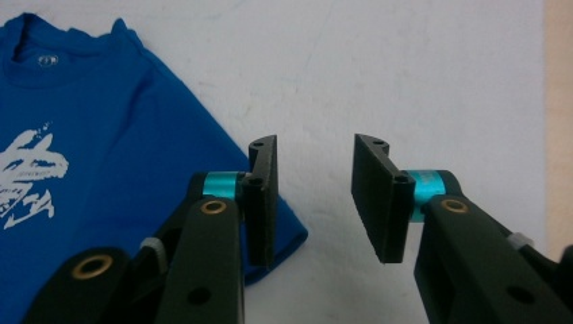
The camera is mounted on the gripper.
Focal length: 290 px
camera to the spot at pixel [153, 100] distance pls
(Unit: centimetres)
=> It's about 17.9 cm away.
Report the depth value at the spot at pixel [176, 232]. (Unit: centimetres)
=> It's roughly 7.1 cm from the lens.
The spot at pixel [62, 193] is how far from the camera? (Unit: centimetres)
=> Its depth is about 16.3 cm.
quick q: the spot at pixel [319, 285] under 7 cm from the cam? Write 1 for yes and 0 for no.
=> 0
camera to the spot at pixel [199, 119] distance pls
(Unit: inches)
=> The camera is 6.6 in from the spot at pixel [199, 119].
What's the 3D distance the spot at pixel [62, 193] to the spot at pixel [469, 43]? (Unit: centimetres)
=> Close to 24.2 cm.
